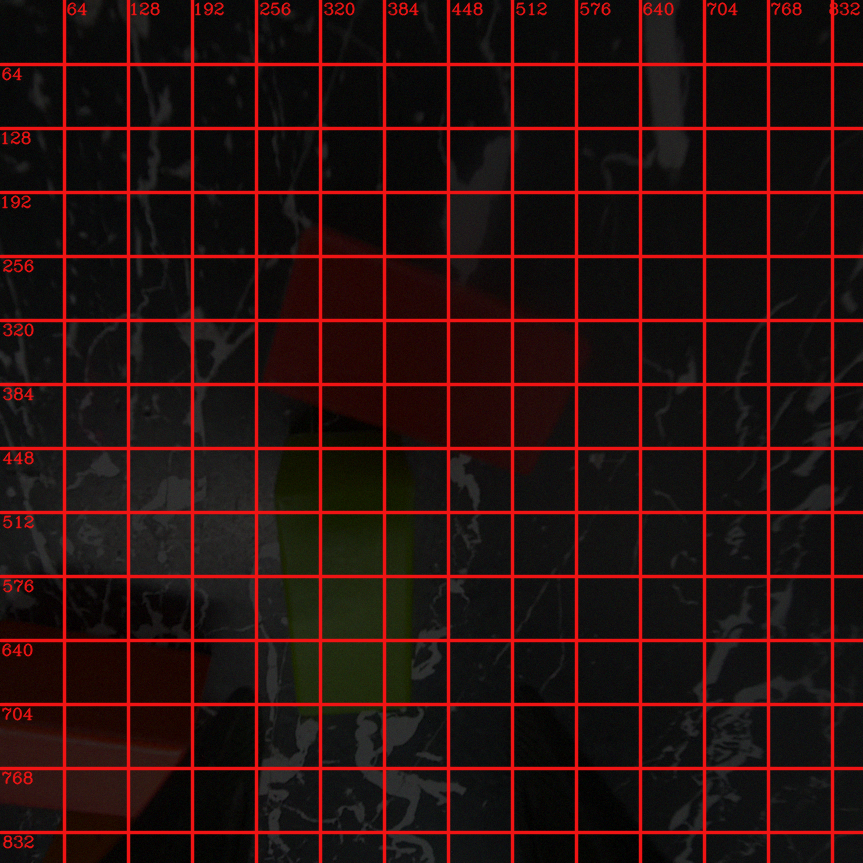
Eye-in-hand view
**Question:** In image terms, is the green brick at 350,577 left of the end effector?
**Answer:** yep

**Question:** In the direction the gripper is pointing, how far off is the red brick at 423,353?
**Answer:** 1.0 inches

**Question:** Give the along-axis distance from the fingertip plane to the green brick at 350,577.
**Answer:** 0.8 inches

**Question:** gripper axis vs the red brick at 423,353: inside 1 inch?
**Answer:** nope

